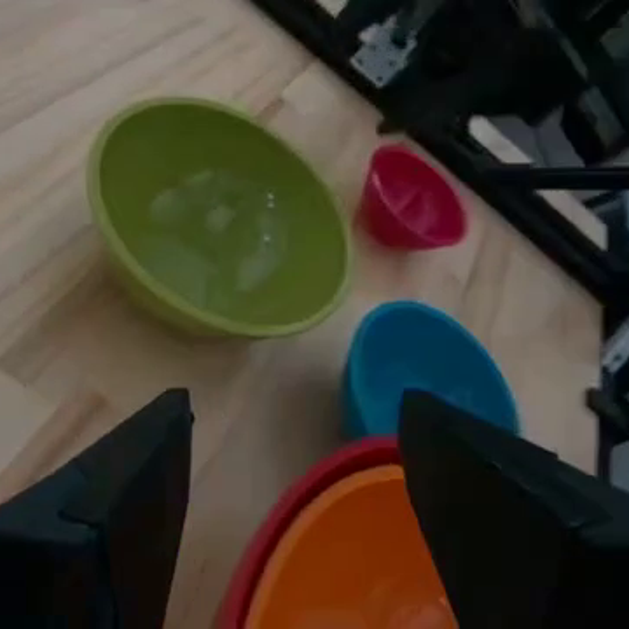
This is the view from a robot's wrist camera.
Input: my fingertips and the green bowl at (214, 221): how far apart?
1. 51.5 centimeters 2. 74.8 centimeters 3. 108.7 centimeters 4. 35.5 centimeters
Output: 4
